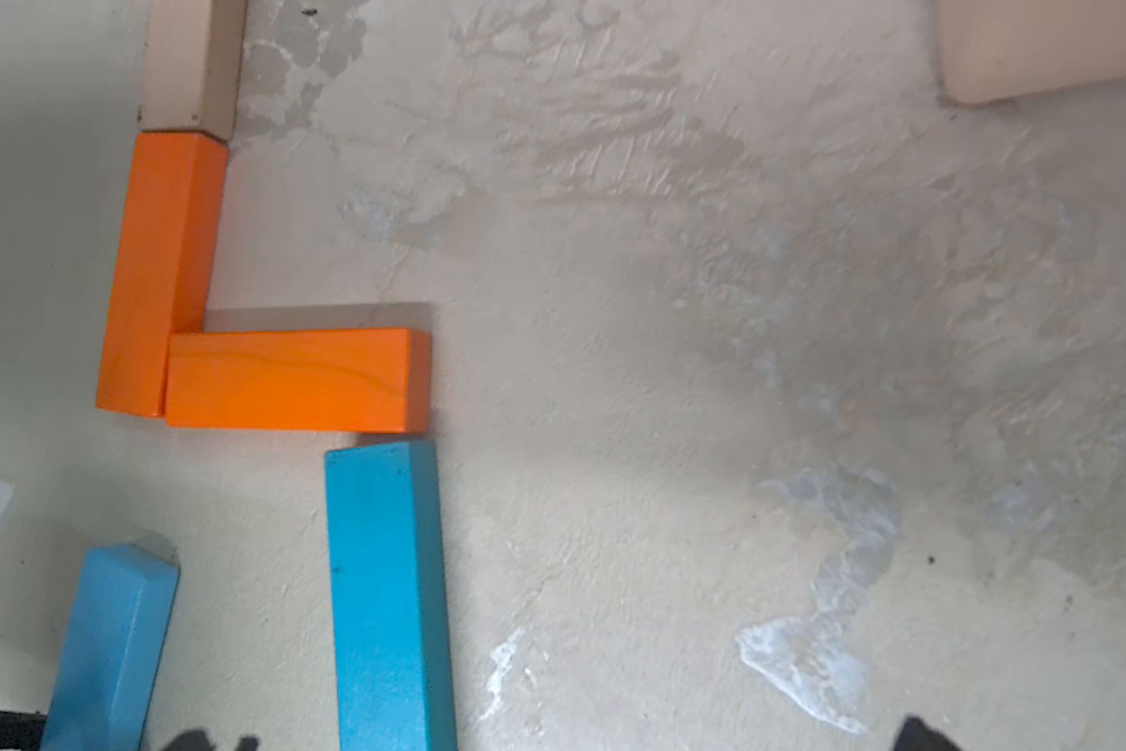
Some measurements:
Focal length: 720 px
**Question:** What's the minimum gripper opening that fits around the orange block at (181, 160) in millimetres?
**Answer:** 32 millimeters

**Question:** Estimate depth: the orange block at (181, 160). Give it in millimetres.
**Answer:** 241 millimeters

